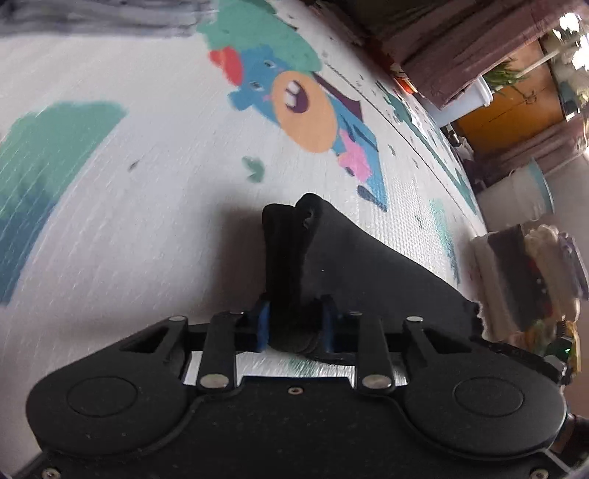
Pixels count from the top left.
1. Please report the distance between the lens and the spot at (160, 300).
Roughly 13.0 centimeters from the viewpoint.
2. Please report the distance between the lens and the spot at (169, 120).
Roughly 17.4 centimeters from the viewpoint.
3. Please report the distance between the lens and the spot at (344, 168).
Roughly 31.1 centimeters from the viewpoint.
4. Please report the distance between the lens and the spot at (149, 40).
Roughly 18.5 centimeters from the viewpoint.
5. Please report the distance between the lens and the spot at (445, 269).
Roughly 42.9 centimeters from the viewpoint.
